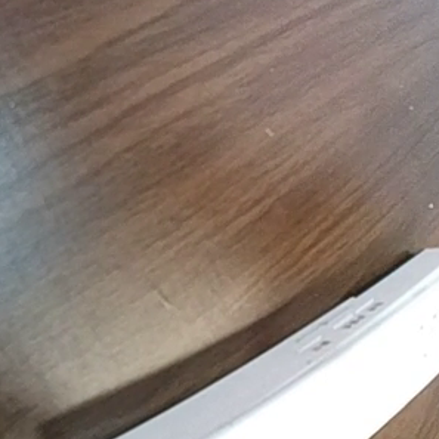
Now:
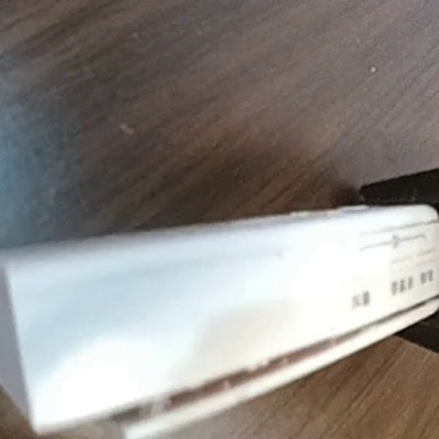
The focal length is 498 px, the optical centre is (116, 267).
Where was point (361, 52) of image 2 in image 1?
[404, 94]
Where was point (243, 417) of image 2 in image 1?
hidden
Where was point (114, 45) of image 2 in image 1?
[262, 74]
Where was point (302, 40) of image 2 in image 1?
[367, 83]
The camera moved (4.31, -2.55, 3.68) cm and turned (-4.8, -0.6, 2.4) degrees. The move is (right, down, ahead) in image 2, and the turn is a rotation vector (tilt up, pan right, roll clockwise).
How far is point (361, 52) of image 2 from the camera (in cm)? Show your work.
Match in image 1: (404, 94)
Lens distortion: too large to triangulate
Estimated depth ≈ 13.1 cm
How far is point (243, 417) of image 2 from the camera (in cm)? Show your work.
Match in image 1: hidden, so can't triangulate
Estimated depth ≈ 11.3 cm
